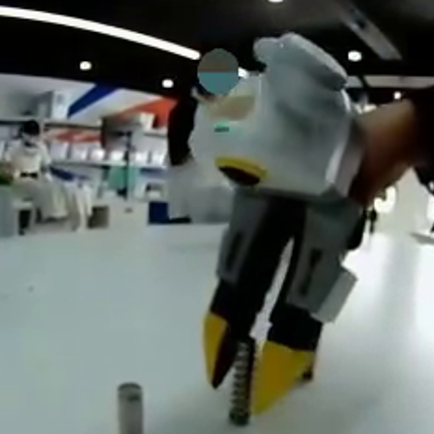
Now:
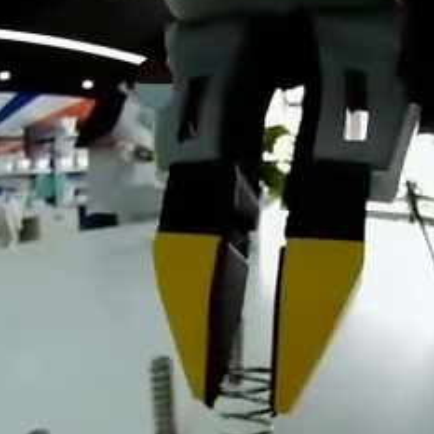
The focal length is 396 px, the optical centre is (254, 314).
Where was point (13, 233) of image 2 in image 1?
[83, 219]
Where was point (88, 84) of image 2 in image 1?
[168, 83]
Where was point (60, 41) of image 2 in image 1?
[143, 38]
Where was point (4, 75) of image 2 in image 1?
[85, 65]
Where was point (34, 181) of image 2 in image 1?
[107, 172]
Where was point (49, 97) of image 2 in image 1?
[128, 92]
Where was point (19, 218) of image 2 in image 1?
[89, 206]
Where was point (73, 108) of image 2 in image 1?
[151, 106]
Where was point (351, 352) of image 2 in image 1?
[415, 366]
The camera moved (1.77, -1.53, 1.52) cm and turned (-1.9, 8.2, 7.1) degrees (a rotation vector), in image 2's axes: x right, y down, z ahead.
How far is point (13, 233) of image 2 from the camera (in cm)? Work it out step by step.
In image 1: (83, 219)
Lens distortion: too large to triangulate
Estimated depth ≈ 253.2 cm
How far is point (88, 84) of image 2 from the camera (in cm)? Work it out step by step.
In image 1: (168, 83)
Lens distortion: too large to triangulate
Estimated depth ≈ 428.0 cm
